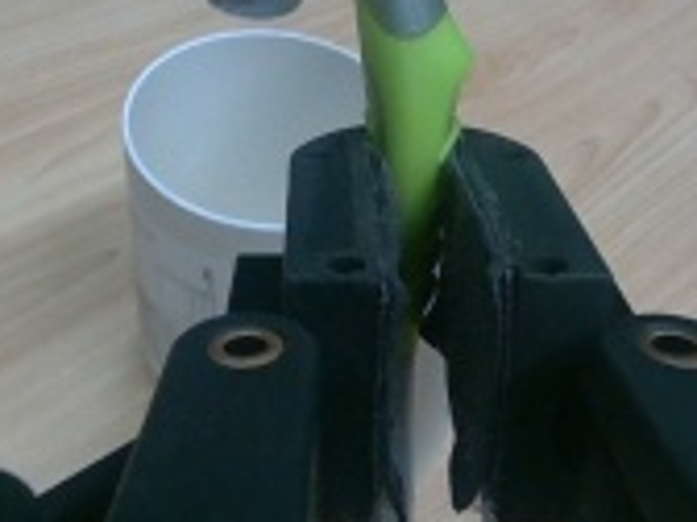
point column 491, row 68 distance from viewpoint (inches): 16
more remote of point column 6, row 122 and point column 358, row 391: point column 6, row 122
point column 607, row 18 distance from lens (inches): 18
measured depth of point column 670, row 72 (inches): 17
point column 217, row 300/point column 670, row 362 closer to camera: point column 670, row 362
true distance point column 491, row 68 to point column 6, row 122 (inches): 9
